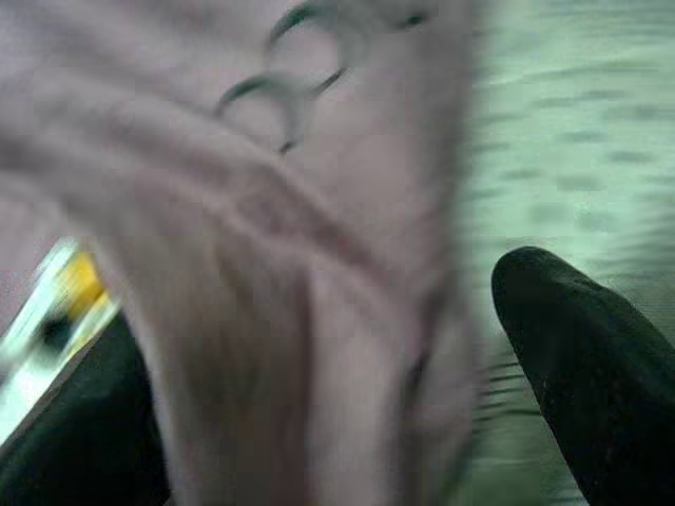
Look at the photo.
1. Quick one: depth of pixel [524, 297] (inches)?
Close to 3.5 inches.
2. Next, the distance between pixel [71, 325] and pixel [119, 394]. I need it in inches.
Just about 4.1 inches.
3. What distance separates pixel [138, 322] from the camera (inches)?
Pixel [138, 322] sits about 2.8 inches away.
4. What distance is pixel [524, 194] from the camera at (inches)?
About 5.7 inches.
5. Using depth, how far is pixel [522, 275] from pixel [138, 322] (inches)?
It's about 3.0 inches.
6. does the camera sit more than 5 inches from pixel [119, 394]
(Y/N)
N
7. Not the pixel distance, the real one: how far is pixel [524, 297] from pixel [524, 194] (inches)?
Close to 2.6 inches.
8. Pixel [522, 275] vs pixel [71, 325]: is the first one nearer the camera? (Y/N)
Y
